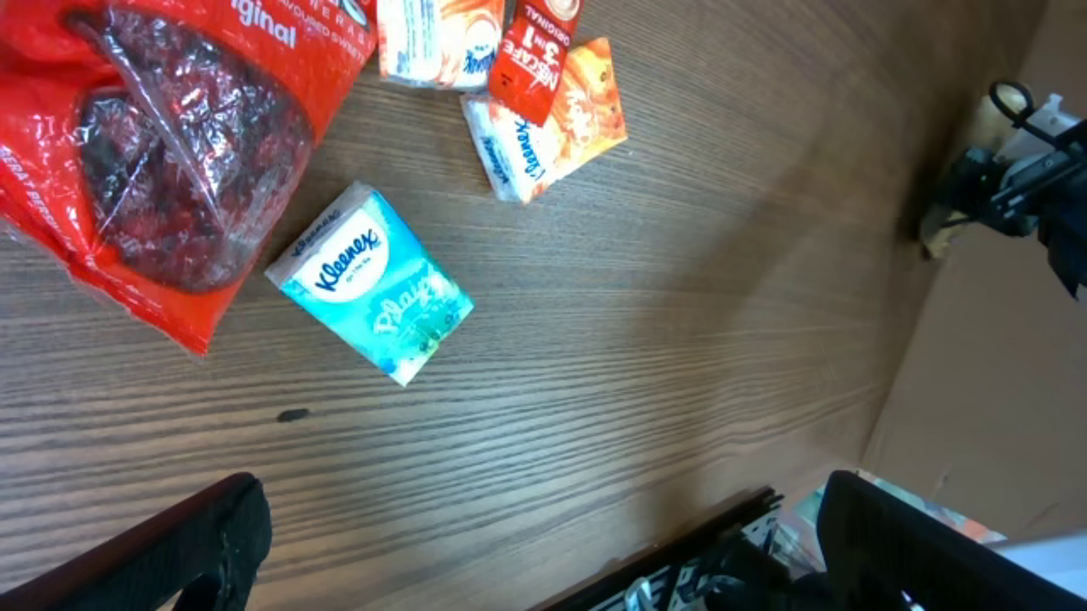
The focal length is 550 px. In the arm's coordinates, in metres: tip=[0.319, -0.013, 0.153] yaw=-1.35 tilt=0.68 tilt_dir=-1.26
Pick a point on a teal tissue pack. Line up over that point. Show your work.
Teal tissue pack: pixel (357, 272)
Going straight down, the gripper lands at: (292, 275)
Offset right in the picture: about 0.022 m
Offset up in the picture: about -0.002 m
Picture right, in the arm's axes = (cos(yaw), sin(yaw)) = (cos(-1.35), sin(-1.35)) = (0.219, -0.976)
Picture up, in the arm's axes = (-sin(yaw), cos(yaw)) = (0.976, 0.219)
Move = offset right * picture right + offset up * picture up = 0.022 * (0.219, -0.976) + (-0.002) * (0.976, 0.219) = (0.003, -0.022) m
Target = tip + move = (0.319, -0.013) + (0.003, -0.022) = (0.322, -0.035) m
Length of the move = sqrt(0.003^2 + (-0.022)^2) = 0.022 m
Already lined up (within 0.02 m)? 0.022 >= 0.02, so no
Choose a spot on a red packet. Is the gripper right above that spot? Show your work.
Red packet: pixel (527, 75)
Going straight down, the gripper lands at: (292, 275)
Offset right in the picture: about 0.101 m
Offset up in the picture: about 0.067 m
Picture right, in the arm's axes = (cos(yaw), sin(yaw)) = (cos(-1.35), sin(-1.35)) = (0.219, -0.976)
Picture up, in the arm's axes = (-sin(yaw), cos(yaw)) = (0.976, 0.219)
Move = offset right * picture right + offset up * picture up = 0.101 * (0.219, -0.976) + 0.067 * (0.976, 0.219) = (0.088, -0.084) m
Target = tip + move = (0.319, -0.013) + (0.088, -0.084) = (0.407, -0.097) m
Length of the move = sqrt(0.088^2 + (-0.084)^2) = 0.122 m
Lined up (within 0.02 m)? 0.122 >= 0.02, so no
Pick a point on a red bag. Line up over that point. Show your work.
Red bag: pixel (172, 95)
Going straight down, the gripper lands at: (292, 275)
Offset right in the picture: about -0.028 m
Offset up in the picture: about 0.063 m
Picture right, in the arm's axes = (cos(yaw), sin(yaw)) = (cos(-1.35), sin(-1.35)) = (0.219, -0.976)
Picture up, in the arm's axes = (-sin(yaw), cos(yaw)) = (0.976, 0.219)
Move = offset right * picture right + offset up * picture up = -0.028 * (0.219, -0.976) + 0.063 * (0.976, 0.219) = (0.055, 0.041) m
Target = tip + move = (0.319, -0.013) + (0.055, 0.041) = (0.374, 0.028) m
Length of the move = sqrt(0.055^2 + 0.041^2) = 0.069 m
Already lined up (within 0.02 m)? 0.069 >= 0.02, so no
